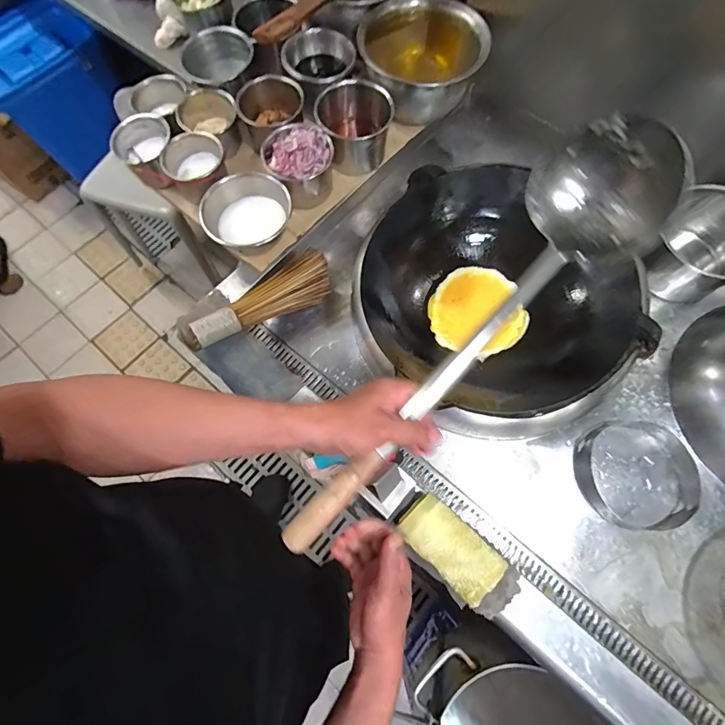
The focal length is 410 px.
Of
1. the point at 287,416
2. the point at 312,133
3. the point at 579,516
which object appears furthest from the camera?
the point at 312,133

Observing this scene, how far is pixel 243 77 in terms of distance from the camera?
0.854 m

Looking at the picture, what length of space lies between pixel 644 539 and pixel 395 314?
564 millimetres

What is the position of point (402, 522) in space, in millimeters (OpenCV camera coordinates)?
(62, 245, 624)

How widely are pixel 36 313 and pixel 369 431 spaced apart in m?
1.848

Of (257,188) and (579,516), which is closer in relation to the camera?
(579,516)

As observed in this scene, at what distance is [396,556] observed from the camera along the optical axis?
0.454m

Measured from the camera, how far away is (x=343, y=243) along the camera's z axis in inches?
35.60

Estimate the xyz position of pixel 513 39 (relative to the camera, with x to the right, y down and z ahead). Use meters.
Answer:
(0.345, -0.737, 0.932)

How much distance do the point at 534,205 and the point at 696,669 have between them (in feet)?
2.424

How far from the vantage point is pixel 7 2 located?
1273mm

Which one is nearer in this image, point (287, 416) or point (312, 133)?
point (287, 416)

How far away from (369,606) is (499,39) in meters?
1.151

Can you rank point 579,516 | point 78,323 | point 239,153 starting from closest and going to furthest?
point 579,516 < point 239,153 < point 78,323

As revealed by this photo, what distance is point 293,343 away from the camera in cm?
83.0

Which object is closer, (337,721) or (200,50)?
(337,721)

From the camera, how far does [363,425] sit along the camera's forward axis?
1.265ft

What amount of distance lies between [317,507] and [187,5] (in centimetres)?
114.1

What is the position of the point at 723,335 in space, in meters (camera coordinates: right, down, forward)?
(0.663, -0.049, 0.748)

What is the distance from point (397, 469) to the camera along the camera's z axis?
666 mm

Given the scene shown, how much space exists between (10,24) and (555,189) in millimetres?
1848

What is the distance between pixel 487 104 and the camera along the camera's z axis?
3.431 feet

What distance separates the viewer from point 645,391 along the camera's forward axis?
2.534 feet
